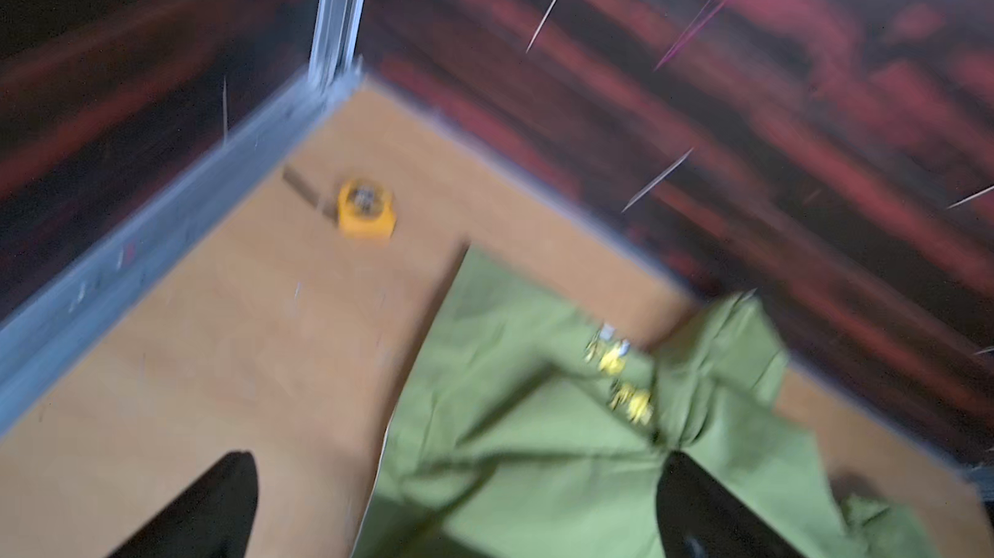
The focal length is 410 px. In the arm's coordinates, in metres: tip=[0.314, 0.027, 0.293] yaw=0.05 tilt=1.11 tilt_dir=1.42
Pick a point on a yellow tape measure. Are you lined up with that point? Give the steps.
Yellow tape measure: pixel (365, 207)
Going straight down, the gripper lands at: (305, 530)
Error right in the picture ~ 0.010 m
Error up in the picture ~ 0.271 m
Picture right, in the arm's axes = (cos(yaw), sin(yaw)) = (cos(0.05), sin(0.05)) = (0.999, 0.050)
Picture up, in the arm's axes = (-sin(yaw), cos(yaw)) = (-0.050, 0.999)
Move = error right * picture right + error up * picture up = 0.010 * (0.999, 0.050) + 0.271 * (-0.050, 0.999) = (-0.004, 0.271) m
Target = tip + move = (0.314, 0.027) + (-0.004, 0.271) = (0.310, 0.298) m
Length of the move = sqrt((-0.004)**2 + 0.271**2) = 0.271 m
Lined up (within 0.02 m)? 0.271 >= 0.02, so no
